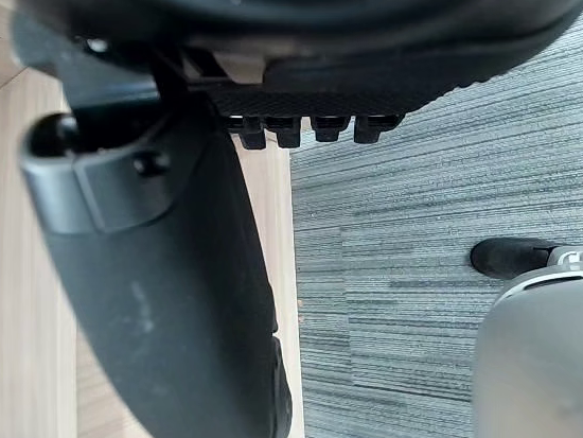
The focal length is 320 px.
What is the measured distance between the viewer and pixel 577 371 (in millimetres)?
125

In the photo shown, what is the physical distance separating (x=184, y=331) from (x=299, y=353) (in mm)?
669

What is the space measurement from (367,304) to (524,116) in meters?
0.42

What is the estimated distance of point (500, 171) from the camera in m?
0.50

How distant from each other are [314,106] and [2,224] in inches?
18.68

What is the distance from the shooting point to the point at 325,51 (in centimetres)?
4.8

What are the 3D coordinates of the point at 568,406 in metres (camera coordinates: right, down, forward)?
(0.110, 0.074, 0.119)

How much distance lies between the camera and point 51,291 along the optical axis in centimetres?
34.1

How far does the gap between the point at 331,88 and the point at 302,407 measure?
28.92 inches

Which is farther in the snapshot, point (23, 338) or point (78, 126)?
point (23, 338)

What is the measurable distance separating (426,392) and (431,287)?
0.18 meters

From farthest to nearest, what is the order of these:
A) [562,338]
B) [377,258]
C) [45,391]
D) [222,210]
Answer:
[377,258] → [45,391] → [562,338] → [222,210]

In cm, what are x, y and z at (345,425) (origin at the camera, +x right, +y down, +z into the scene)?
(10.4, 40.0, 62.2)

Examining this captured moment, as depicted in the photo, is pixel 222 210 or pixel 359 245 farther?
pixel 359 245

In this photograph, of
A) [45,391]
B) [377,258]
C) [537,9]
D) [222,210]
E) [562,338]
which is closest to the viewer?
[537,9]

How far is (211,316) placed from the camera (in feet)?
0.21

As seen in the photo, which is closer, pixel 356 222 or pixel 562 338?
pixel 562 338

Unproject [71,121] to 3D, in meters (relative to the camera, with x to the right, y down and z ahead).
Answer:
(-0.036, -0.016, 0.054)

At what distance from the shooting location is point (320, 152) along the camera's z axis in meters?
0.68

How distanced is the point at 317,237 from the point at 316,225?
0.03 meters

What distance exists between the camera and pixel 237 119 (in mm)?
95

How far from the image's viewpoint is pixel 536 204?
0.48 m

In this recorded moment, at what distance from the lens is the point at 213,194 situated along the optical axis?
0.06 m
